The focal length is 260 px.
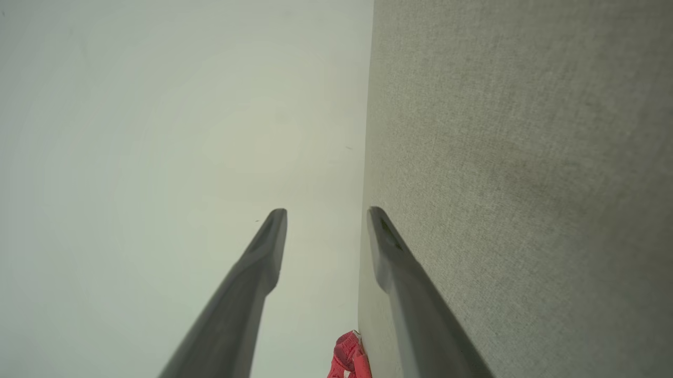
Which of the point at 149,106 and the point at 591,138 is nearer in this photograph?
the point at 591,138

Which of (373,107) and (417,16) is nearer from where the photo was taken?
(417,16)

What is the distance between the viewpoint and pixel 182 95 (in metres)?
0.521

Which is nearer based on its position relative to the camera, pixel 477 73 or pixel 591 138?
pixel 591 138

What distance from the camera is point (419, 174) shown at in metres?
0.229

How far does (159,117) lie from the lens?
0.538 m

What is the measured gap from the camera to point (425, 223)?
0.752 feet

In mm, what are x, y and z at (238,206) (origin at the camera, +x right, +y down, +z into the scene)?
(-259, -8, 673)

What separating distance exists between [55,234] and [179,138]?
1.529 ft

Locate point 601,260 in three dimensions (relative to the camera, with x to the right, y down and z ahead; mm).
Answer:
(110, 22, 103)

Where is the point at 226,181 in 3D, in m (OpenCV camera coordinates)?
(-0.273, -0.068, 0.632)

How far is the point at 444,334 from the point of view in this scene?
61mm

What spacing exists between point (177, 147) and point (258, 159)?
0.180 metres

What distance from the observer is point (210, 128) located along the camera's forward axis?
1.843ft

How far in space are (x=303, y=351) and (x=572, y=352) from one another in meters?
1.130

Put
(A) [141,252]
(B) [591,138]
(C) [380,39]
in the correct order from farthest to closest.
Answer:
(A) [141,252]
(C) [380,39]
(B) [591,138]

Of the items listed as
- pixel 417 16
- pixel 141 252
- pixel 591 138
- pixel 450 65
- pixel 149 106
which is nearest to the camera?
pixel 591 138

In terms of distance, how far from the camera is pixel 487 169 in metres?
0.153

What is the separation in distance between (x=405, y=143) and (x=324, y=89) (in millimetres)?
359

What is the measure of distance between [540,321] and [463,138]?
4.53 inches

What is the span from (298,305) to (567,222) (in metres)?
0.900

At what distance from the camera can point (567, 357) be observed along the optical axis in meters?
0.121

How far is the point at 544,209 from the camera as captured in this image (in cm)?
12.3
